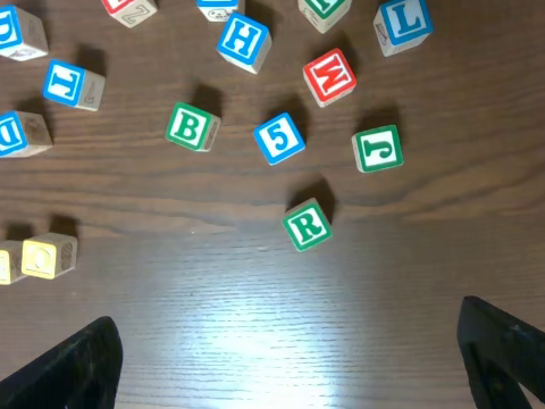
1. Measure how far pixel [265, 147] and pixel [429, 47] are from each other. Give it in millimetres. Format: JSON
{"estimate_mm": 152}
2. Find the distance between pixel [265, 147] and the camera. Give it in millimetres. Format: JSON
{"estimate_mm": 277}
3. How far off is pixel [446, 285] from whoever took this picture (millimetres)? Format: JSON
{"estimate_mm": 309}
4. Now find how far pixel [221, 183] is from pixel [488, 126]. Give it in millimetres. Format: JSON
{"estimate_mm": 221}
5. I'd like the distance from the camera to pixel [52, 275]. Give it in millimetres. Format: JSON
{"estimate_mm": 311}
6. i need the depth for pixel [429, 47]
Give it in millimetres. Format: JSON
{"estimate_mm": 285}
